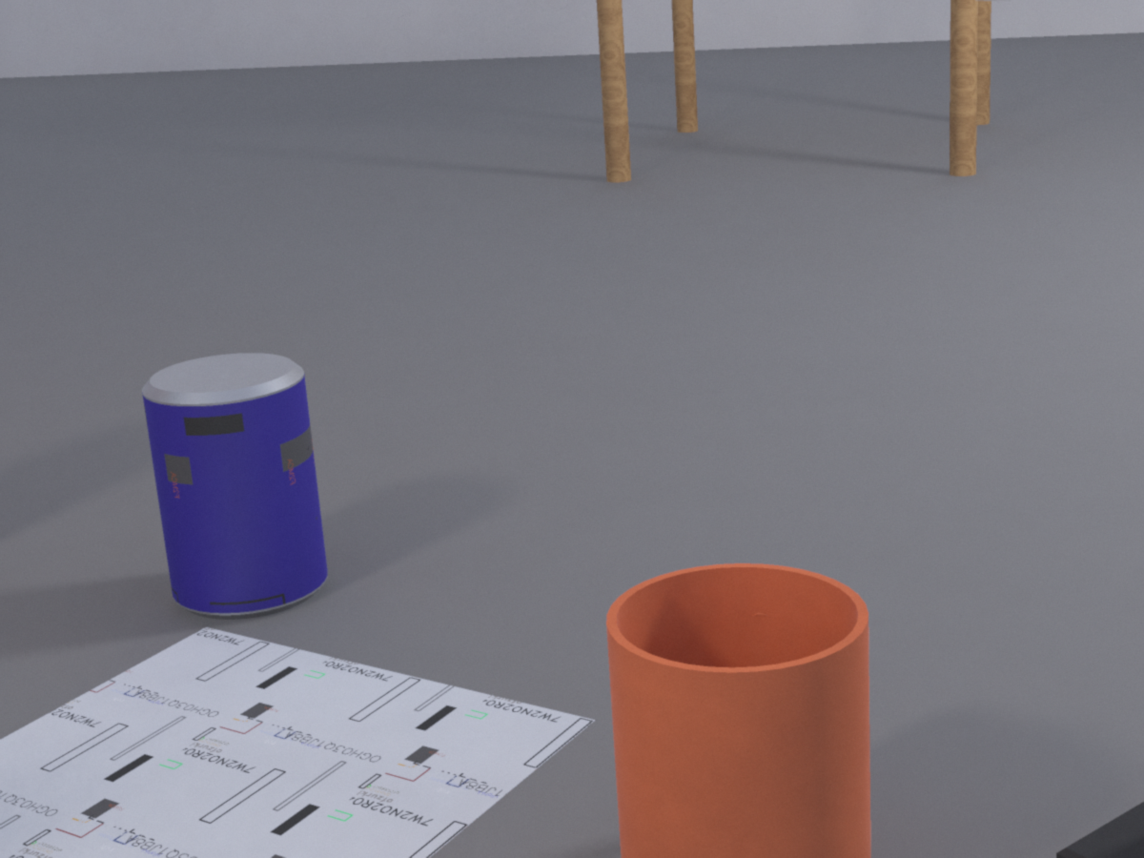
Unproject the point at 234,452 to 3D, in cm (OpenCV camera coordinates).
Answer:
(-15.1, 1.0, 74.0)

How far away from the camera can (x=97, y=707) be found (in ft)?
2.261

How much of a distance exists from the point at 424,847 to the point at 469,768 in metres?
0.054

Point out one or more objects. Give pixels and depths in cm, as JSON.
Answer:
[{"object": "mug", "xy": [741, 725], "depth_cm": 46.1}]

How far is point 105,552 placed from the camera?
2.825ft

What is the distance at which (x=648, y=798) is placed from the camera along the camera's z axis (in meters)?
0.483

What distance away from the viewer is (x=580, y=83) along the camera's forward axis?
287.9 cm

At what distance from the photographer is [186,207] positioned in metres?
1.891

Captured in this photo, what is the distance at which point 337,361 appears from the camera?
1.197 metres

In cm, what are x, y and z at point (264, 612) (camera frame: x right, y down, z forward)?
(-14.2, 8.5, 76.6)

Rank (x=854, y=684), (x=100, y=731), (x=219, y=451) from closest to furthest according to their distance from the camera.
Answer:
(x=854, y=684), (x=100, y=731), (x=219, y=451)

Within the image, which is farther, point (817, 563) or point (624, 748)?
point (817, 563)

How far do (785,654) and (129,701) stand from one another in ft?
0.999

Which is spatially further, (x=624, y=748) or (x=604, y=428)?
(x=604, y=428)

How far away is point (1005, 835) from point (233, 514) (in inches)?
14.51

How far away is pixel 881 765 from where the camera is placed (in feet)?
1.983

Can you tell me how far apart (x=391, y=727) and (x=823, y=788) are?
0.233 meters

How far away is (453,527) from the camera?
863 mm
